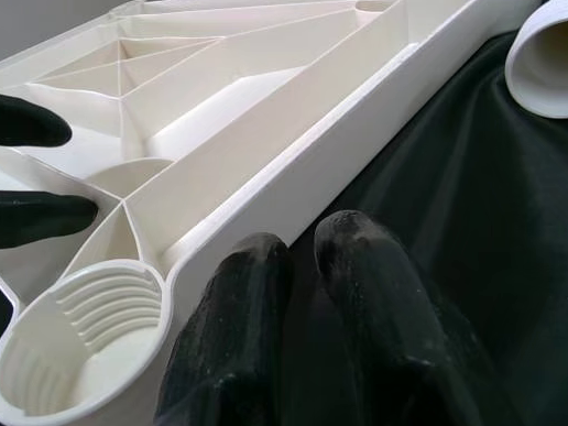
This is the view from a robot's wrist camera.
- Check whether the camera can see an empty socket. Reply YES or NO.
- YES
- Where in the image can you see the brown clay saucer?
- not in the image
- By how much does the camera's distance to point x=388, y=47 exceed its distance to point x=249, y=204?
- 12 centimeters
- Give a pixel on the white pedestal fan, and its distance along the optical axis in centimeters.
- not in view
